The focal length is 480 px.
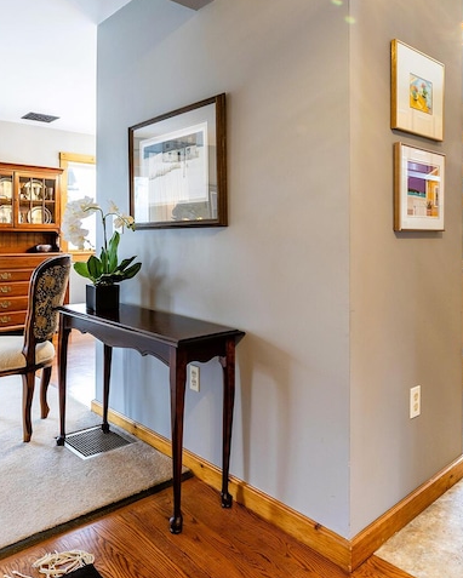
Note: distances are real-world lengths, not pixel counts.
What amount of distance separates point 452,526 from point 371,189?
4.37 feet

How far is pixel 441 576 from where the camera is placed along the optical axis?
1658 mm

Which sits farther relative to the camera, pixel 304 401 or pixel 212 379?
pixel 212 379

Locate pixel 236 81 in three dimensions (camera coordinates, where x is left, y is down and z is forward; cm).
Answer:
(-3, -89, 198)

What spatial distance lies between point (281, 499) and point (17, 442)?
1.56m

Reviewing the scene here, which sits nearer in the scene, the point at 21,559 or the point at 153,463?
the point at 21,559

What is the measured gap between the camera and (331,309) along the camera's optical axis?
1.69 metres

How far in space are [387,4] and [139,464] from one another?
2.28m

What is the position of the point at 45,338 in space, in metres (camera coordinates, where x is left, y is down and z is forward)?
(1.05, 0.26, 2.85)

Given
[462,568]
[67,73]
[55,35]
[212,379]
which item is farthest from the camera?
[67,73]

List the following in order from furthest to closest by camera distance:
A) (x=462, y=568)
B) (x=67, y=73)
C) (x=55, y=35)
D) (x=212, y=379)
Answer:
(x=67, y=73), (x=55, y=35), (x=212, y=379), (x=462, y=568)

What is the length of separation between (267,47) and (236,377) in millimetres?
1366

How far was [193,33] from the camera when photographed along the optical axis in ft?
7.19

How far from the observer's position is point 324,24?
1600mm

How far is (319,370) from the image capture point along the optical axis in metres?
1.76

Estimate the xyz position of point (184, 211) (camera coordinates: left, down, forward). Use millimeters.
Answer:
(221, -384, 2319)

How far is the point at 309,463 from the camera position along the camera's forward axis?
1.82 m

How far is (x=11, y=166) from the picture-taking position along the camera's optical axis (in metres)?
5.46

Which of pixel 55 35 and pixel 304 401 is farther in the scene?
pixel 55 35

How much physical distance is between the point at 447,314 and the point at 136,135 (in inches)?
72.7

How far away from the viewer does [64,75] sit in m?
4.02

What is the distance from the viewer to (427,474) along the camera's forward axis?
6.81 ft

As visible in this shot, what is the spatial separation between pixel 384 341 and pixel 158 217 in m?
1.31
